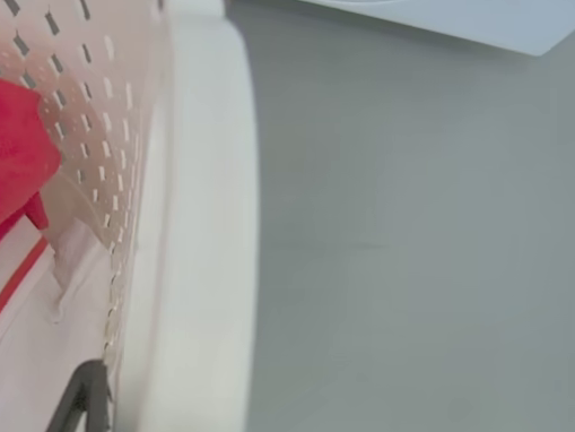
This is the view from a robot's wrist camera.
Give me the range from the camera to the spot at (37, 11).
Answer: 0.156 m
Give me the range from the camera to the spot at (22, 132).
Answer: 0.160 m
Give me the range from the camera to the spot at (18, 1).
Answer: 0.155 m
